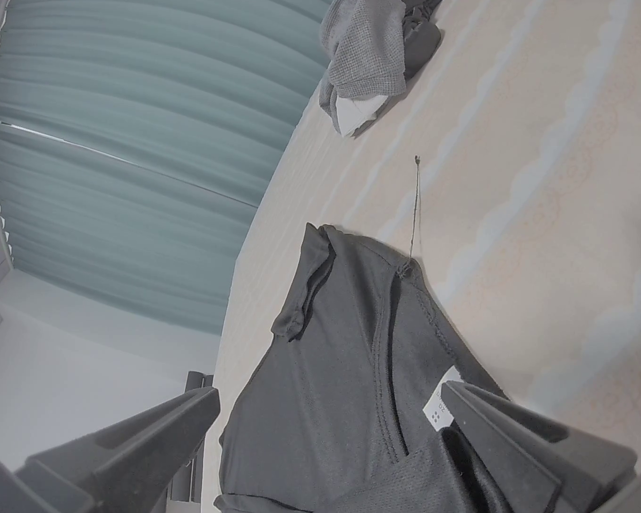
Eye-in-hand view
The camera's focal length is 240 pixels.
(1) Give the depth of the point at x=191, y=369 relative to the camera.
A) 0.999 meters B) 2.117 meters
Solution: B
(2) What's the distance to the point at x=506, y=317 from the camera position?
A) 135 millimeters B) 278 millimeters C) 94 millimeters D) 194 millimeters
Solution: C
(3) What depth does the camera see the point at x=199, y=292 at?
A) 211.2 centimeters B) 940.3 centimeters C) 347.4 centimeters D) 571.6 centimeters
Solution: A
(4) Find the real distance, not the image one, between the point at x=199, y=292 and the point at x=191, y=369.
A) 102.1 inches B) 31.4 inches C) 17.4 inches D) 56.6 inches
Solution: B
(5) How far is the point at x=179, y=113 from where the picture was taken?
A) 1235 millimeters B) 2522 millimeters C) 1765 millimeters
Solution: A
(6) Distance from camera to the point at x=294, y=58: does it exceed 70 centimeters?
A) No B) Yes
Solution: B
